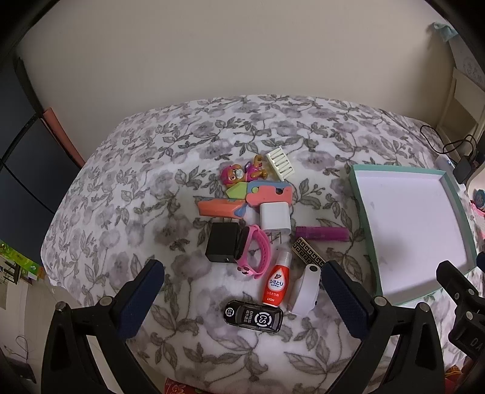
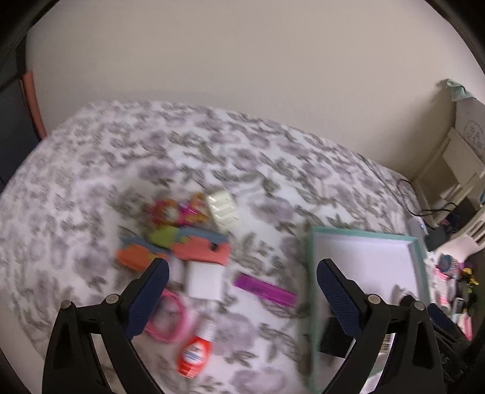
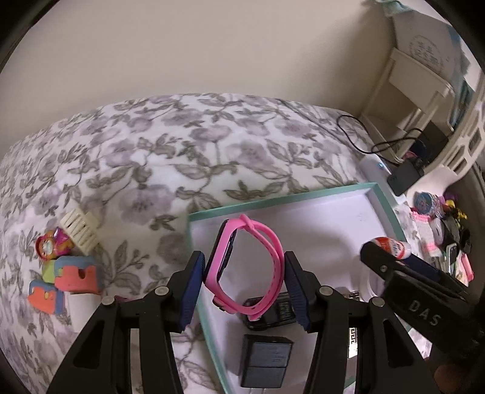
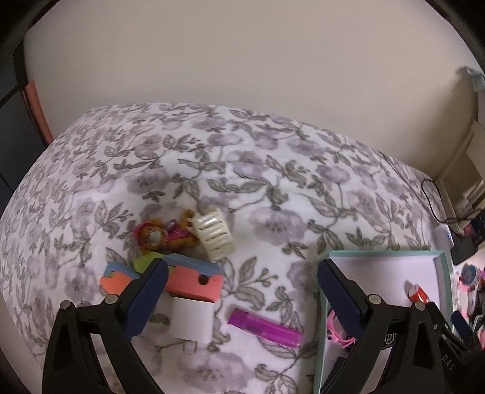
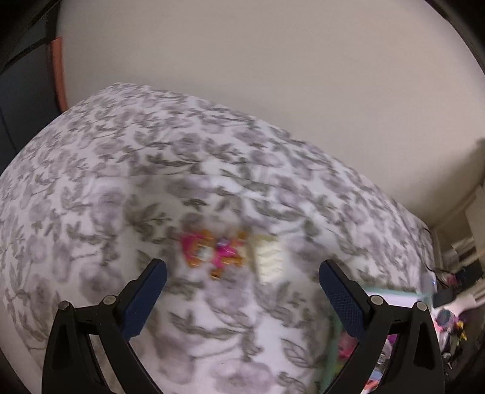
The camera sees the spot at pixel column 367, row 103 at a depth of 31.4 centimeters.
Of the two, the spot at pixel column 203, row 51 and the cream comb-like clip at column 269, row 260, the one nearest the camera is the cream comb-like clip at column 269, row 260.
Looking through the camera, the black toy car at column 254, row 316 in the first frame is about 18.7 centimeters away.
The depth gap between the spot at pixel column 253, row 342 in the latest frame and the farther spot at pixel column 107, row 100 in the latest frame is 21.7 centimeters.
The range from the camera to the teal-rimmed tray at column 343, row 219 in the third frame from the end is 23.4 centimeters.
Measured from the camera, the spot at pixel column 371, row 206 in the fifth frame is 35.8 centimeters away.
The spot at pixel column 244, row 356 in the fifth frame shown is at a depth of 16.8 centimeters.
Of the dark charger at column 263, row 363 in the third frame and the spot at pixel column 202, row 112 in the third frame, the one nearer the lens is the dark charger at column 263, row 363 in the third frame.
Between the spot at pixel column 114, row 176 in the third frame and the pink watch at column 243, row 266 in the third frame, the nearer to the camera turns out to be the pink watch at column 243, row 266 in the third frame.
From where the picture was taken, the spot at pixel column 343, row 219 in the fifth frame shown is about 31.4 centimeters away.
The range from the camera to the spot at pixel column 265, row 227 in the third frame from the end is 11.8 centimeters.
